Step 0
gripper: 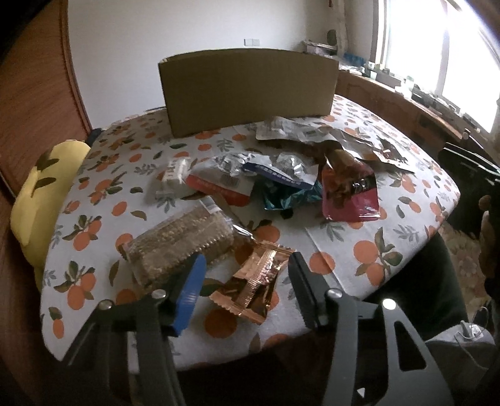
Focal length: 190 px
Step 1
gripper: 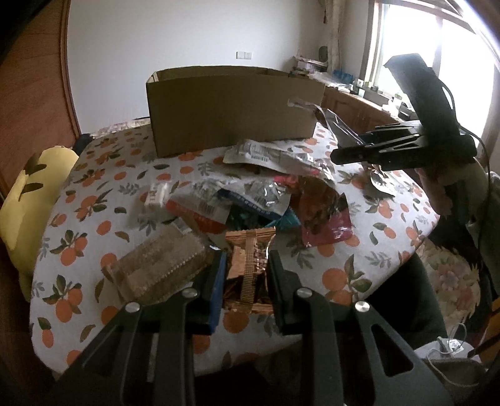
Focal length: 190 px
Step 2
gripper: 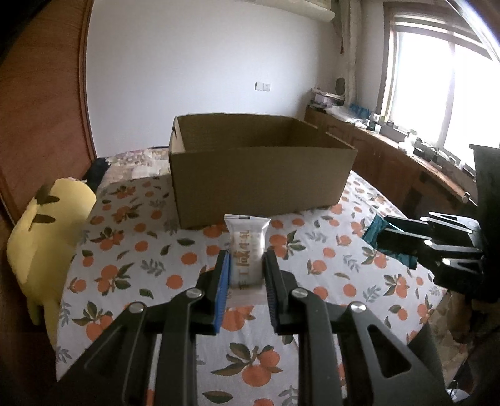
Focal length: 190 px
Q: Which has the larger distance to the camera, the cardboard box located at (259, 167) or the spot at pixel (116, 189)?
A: The spot at pixel (116, 189).
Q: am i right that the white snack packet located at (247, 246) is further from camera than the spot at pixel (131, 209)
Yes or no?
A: No.
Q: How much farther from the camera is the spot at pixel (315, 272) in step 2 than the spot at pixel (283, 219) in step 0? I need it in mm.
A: 69 mm.
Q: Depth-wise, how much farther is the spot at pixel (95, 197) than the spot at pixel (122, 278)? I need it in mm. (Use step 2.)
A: 241 mm.
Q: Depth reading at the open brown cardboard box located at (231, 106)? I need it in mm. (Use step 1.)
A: 262 mm.
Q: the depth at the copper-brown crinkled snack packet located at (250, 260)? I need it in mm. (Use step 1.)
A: 112 mm.
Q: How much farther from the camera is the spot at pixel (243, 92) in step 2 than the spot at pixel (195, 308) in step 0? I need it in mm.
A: 1667 mm.
